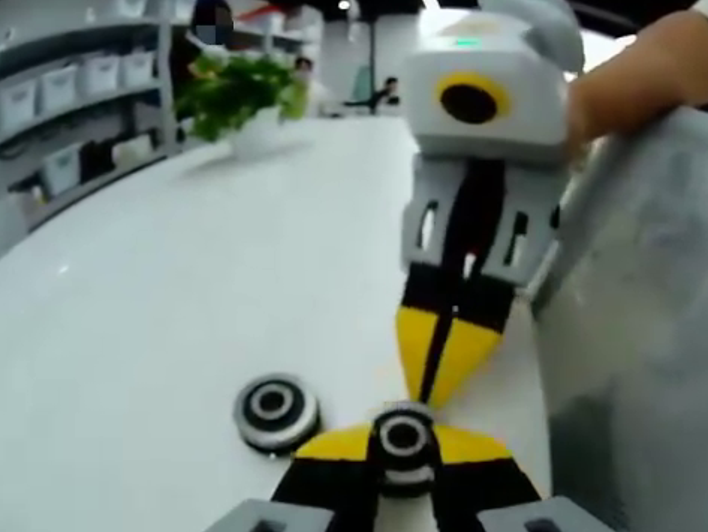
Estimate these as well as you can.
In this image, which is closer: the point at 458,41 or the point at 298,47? the point at 458,41
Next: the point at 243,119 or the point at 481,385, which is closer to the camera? the point at 481,385
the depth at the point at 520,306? 213 millimetres
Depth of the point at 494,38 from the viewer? 91 millimetres
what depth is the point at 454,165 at 156 millimetres
